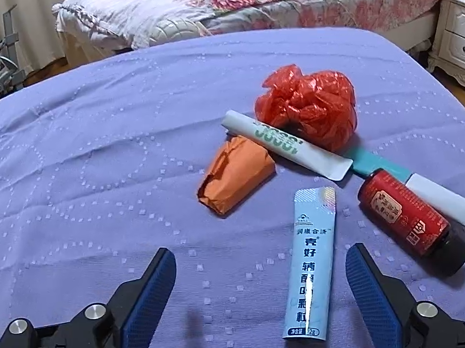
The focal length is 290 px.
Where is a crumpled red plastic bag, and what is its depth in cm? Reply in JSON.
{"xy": [306, 105], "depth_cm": 18.7}
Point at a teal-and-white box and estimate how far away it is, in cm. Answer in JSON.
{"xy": [423, 188], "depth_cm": 15.3}
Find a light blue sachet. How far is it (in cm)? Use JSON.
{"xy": [309, 263], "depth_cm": 13.3}
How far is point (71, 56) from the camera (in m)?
1.597
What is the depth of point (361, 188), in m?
0.156
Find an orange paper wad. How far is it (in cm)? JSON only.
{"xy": [234, 174], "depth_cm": 17.1}
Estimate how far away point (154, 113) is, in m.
0.245
